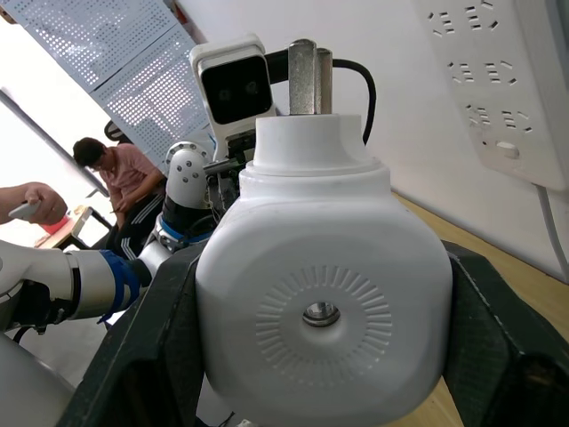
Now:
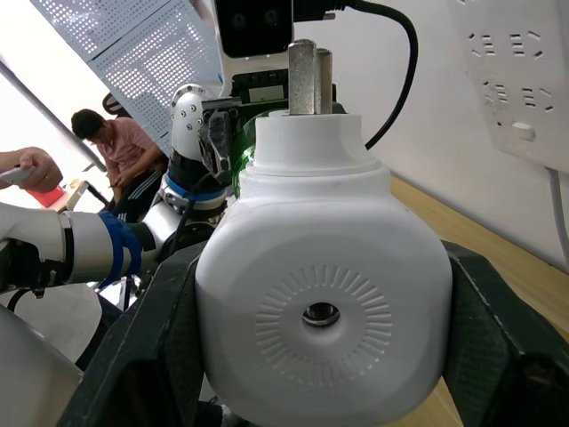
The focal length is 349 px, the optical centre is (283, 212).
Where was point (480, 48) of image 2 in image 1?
[460, 75]
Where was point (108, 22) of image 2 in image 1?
[108, 54]
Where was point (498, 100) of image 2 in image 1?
[481, 122]
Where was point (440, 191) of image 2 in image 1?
[437, 206]
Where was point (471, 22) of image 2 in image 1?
[449, 52]
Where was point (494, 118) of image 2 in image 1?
[480, 138]
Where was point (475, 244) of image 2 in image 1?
hidden
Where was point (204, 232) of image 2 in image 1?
hidden
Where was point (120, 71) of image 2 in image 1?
[121, 100]
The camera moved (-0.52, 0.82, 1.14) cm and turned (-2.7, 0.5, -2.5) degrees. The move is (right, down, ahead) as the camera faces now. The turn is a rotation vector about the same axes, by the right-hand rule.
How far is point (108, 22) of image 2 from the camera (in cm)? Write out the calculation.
Match in image 1: (108, 54)
Lens distortion: small
Without the rotation = (108, 54) rotated by (2.7, -0.5, 2.5) degrees = (108, 25)
Disparity in y = 25 - 22 = 3 px, too small to triangulate
Estimated depth ≈ 119.8 cm
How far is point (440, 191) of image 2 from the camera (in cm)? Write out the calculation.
Match in image 1: (437, 206)
Lens distortion: small
Without the rotation = (437, 206) rotated by (2.7, -0.5, 2.5) degrees = (434, 196)
Disparity in x = 434 - 440 = -6 px, too small to triangulate
Estimated depth ≈ 54.8 cm
